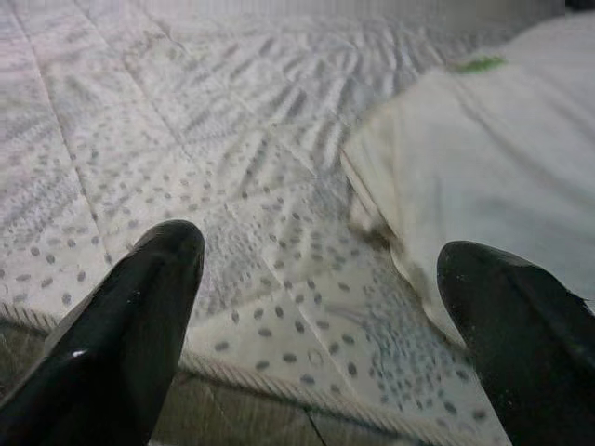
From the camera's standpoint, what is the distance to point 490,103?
254 mm

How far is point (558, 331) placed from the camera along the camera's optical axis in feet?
0.20

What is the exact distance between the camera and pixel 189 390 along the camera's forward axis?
22.1 cm

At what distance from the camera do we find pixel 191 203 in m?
0.32

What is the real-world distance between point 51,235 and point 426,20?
0.87m

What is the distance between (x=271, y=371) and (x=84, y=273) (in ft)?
0.48

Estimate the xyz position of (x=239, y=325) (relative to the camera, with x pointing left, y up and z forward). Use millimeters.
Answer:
(38, -66, 242)

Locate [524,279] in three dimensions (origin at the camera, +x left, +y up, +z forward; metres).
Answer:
(-0.043, -0.011, 0.071)

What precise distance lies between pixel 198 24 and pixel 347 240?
1.754 feet

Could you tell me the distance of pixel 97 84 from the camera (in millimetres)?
454

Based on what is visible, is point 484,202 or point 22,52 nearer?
point 484,202

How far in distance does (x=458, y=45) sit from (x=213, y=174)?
63.9 centimetres

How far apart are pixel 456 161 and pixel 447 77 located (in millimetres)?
87

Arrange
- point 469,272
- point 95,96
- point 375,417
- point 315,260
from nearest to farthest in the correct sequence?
point 469,272, point 375,417, point 315,260, point 95,96

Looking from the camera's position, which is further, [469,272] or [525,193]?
[525,193]

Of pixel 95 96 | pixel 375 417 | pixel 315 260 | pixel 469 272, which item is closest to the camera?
pixel 469 272

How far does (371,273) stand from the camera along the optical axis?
287 millimetres

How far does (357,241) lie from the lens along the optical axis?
30.9 cm

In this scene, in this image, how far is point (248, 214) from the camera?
0.32 m

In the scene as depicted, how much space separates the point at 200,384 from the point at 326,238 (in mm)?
144

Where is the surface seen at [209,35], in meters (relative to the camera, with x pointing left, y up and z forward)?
(0.147, 0.306, 0.617)

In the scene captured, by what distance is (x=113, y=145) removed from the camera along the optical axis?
0.37m

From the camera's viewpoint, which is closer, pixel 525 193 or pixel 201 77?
pixel 525 193
